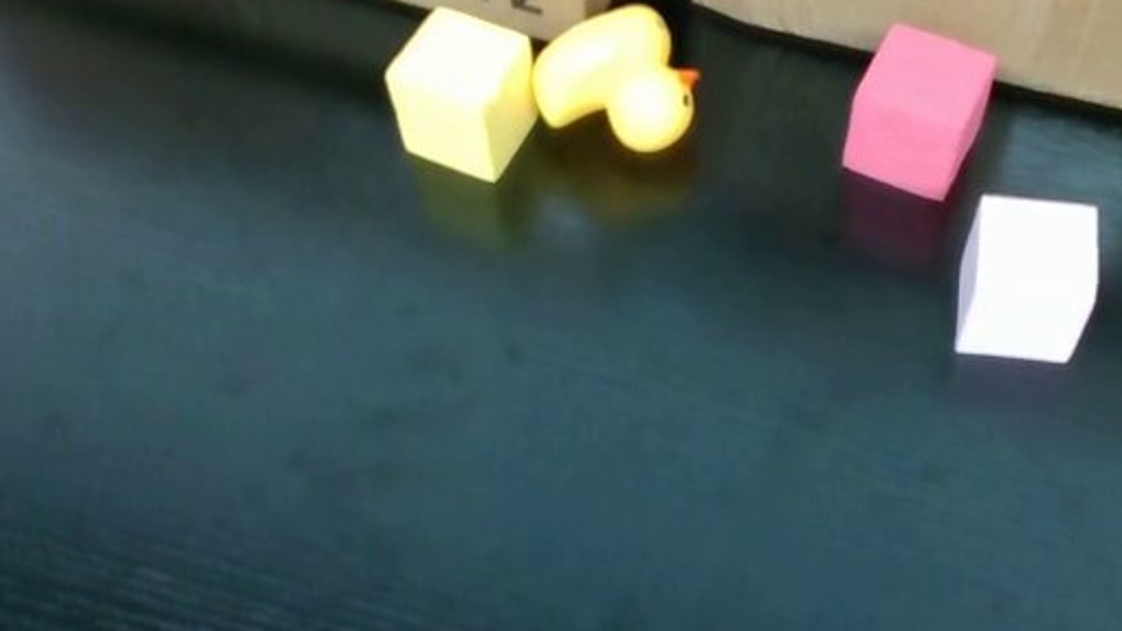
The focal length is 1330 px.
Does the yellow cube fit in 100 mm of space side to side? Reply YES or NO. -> YES
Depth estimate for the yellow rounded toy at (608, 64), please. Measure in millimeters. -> 458 mm
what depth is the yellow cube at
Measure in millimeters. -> 444 mm
